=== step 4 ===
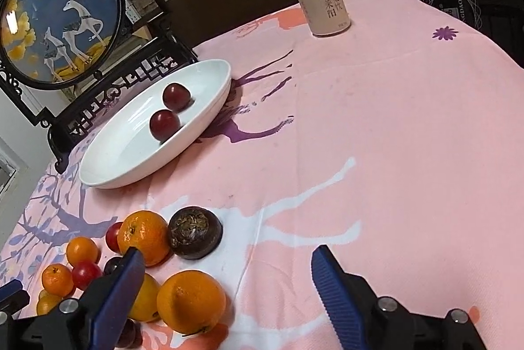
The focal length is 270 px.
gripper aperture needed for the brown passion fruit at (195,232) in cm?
4.1 cm.

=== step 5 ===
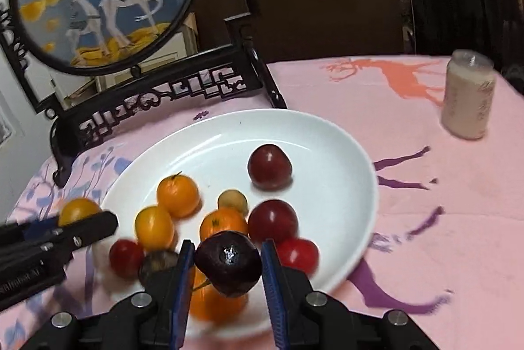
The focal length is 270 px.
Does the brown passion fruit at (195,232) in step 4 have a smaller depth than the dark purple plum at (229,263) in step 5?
No.

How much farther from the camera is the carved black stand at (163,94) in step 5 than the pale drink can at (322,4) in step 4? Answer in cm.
10.2 cm.

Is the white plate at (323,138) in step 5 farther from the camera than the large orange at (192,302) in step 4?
Yes.

